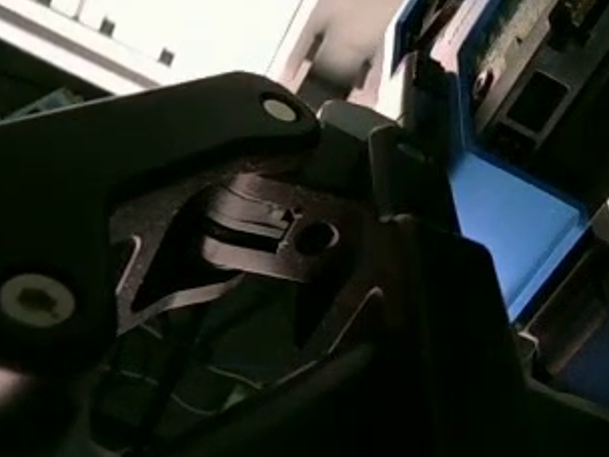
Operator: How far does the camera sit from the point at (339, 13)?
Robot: approximately 47.7 centimetres
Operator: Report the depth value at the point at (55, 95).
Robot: approximately 149.4 centimetres
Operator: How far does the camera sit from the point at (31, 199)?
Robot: approximately 8.2 centimetres
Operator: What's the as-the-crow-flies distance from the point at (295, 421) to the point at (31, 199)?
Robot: approximately 3.4 centimetres
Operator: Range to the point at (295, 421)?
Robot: approximately 7.6 centimetres
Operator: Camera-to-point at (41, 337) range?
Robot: approximately 7.0 centimetres
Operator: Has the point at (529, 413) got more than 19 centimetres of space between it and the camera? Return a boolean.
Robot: false
